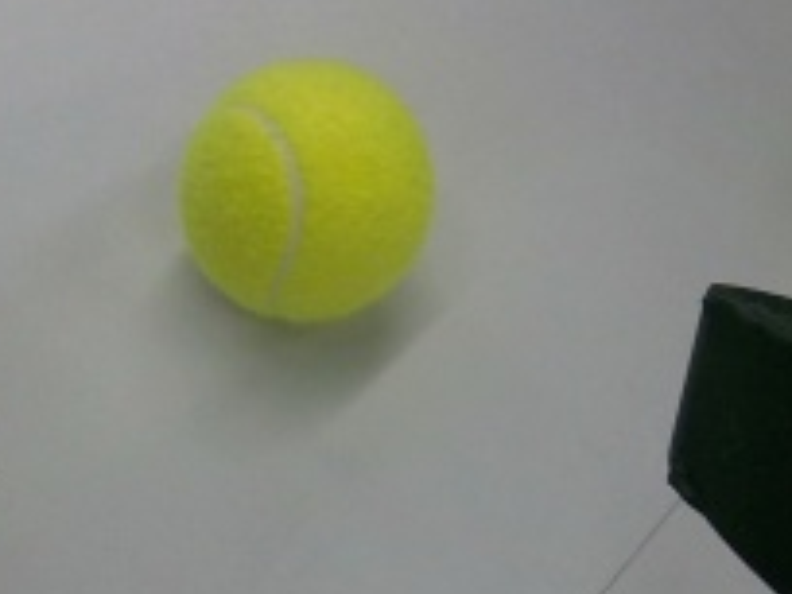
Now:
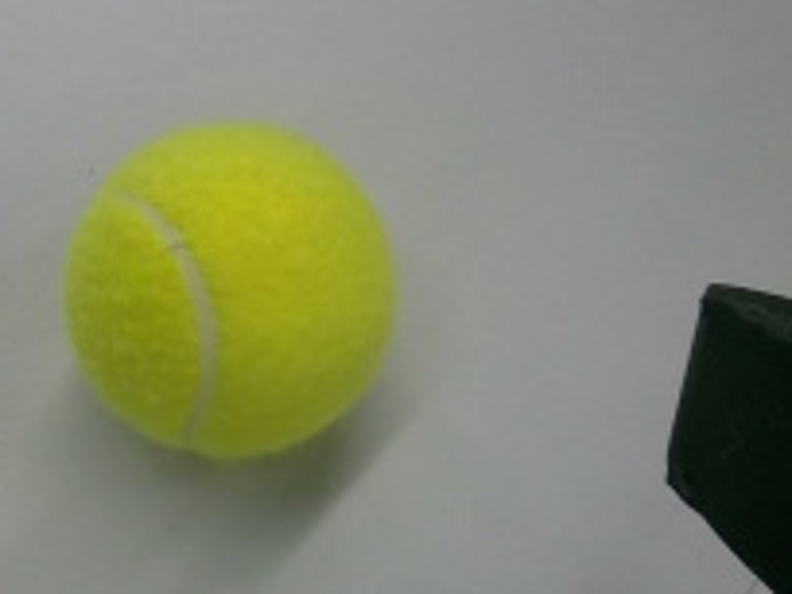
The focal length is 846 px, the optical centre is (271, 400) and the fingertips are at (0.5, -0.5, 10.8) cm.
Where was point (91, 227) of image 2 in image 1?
[206, 128]
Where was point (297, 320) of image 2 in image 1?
[362, 193]
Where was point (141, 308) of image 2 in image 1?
[247, 181]
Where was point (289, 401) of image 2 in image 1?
[353, 258]
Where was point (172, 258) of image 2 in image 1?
[272, 144]
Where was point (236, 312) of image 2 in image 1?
[318, 183]
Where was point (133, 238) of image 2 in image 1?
[243, 131]
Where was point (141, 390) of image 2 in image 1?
[243, 246]
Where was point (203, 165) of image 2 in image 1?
[295, 80]
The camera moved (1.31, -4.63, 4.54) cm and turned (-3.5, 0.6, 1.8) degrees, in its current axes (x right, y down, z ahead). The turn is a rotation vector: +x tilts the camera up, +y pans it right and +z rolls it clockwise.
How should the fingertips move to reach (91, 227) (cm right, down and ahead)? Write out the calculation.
Match in image 1: (206, 128)
Lens distortion: small
Corrected for the turn = (206, 128) rotated by (3.5, -0.6, -1.8) degrees = (186, 72)
Disparity in y = 72 − 227 = -155 px
Pixels from centre = 72 − 400 = -328 px
Depth = (focal length × move down − pixels from centre × move ahead) / disparity = (846 × (-4.63) − (-328) × 4.54) / (-155) = (-3916.98 − (-1489.12)) / (-155) = -2427.86 / (-155) = 15.7 cm
Right of the camera = (x − centre x) × depth / focal length = (91 − 271) × 15.7 / 846 = -3.3 cm
Down from the camera = (y − centre y) × depth / focal length = (227 − 400) × 15.7 / 846 = -3.2 cm
Offset = (right, down, depth) − fingertips = (-3.3, -3.2, 15.7) − (0.5, -0.5, 10.8) = (-3.8, -2.7, 4.9) cm
Between the fingers? no
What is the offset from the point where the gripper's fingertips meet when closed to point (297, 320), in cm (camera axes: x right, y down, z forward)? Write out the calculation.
Match in image 1: (362, 193)
Lens distortion: small
Corrected for the turn = (362, 193) rotated by (3.5, -0.6, -1.8) degrees = (347, 135)
Disparity in y = 135 − 320 = -185 px
Pixels from centre = 135 − 400 = -265 px
Depth = (focal length × move down − pixels from centre × move ahead) / disparity = (846 × (-4.63) − (-265) × 4.54) / (-185) = (-3916.98 − (-1203.1)) / (-185) = -2713.88 / (-185) = 14.7 cm
Right of the camera = (x − centre x) × depth / focal length = (297 − 271) × 14.7 / 846 = 0.5 cm
Down from the camera = (y − centre y) × depth / focal length = (320 − 400) × 14.7 / 846 = -1.4 cm
Offset = (right, down, depth) − fingertips = (0.5, -1.4, 14.7) − (0.5, -0.5, 10.8) = (0.0, -0.9, 3.9) cm
Between the fingers? no
